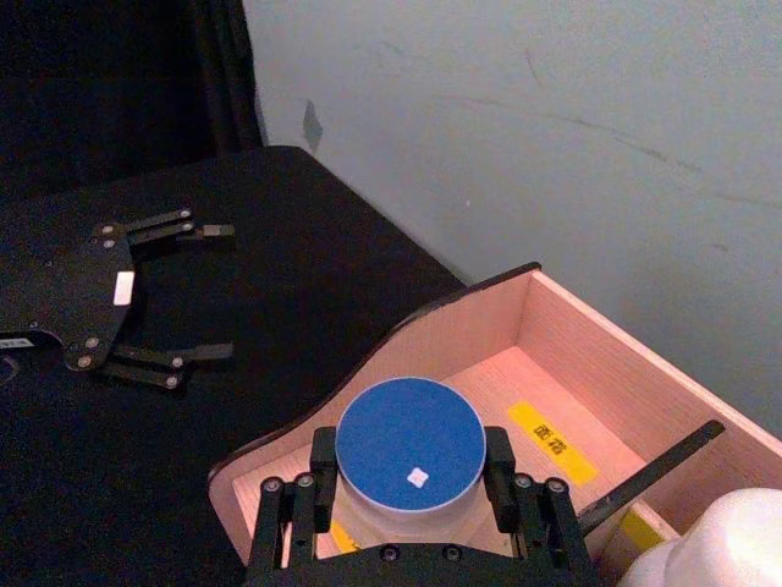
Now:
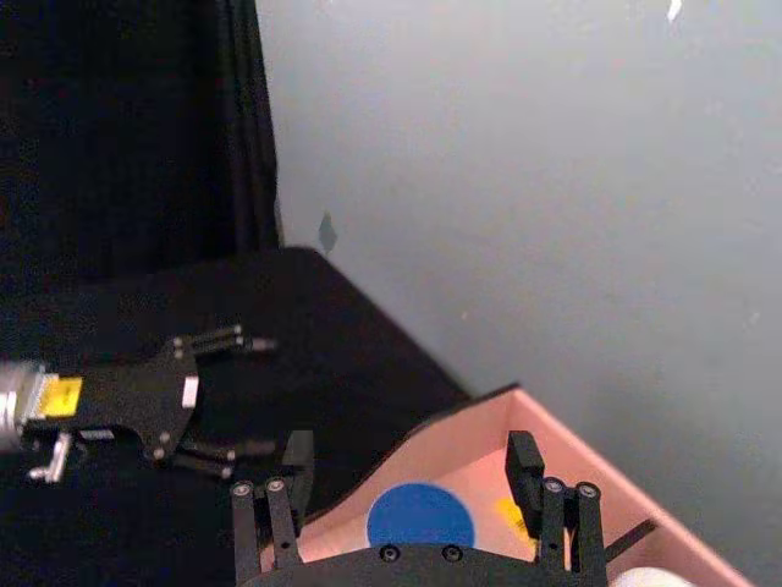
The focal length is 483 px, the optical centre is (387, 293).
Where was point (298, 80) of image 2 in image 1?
out of view
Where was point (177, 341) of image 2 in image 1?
[108, 229]
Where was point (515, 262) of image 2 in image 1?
[530, 125]
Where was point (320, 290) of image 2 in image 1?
[305, 190]
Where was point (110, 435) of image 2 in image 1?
[27, 344]
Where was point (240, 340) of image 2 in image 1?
[188, 226]
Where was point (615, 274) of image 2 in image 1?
[665, 119]
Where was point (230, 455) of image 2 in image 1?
[176, 362]
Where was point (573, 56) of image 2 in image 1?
out of view
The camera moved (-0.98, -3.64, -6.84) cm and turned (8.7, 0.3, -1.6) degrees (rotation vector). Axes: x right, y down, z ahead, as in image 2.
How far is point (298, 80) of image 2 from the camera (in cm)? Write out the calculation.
In image 1: out of view, so can't triangulate
Estimated depth: about 72.0 cm
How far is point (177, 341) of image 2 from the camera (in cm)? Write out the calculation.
In image 1: (108, 229)
Lens distortion: small
Without the rotation = (108, 229) rotated by (-8.7, -0.3, 1.6) degrees = (108, 295)
Parallax in x = 108 - 177 = -69 px
Pixels from centre = 108 - 387 = -279 px
Depth = (focal length * move right - pixels from centre * move ahead) / parallax = (483 * (-0.98) - (-279) * (-6.84)) / (-69) = (-473.34 - 1908.36) / (-69) = -2381.7 / (-69) = 34.5 cm
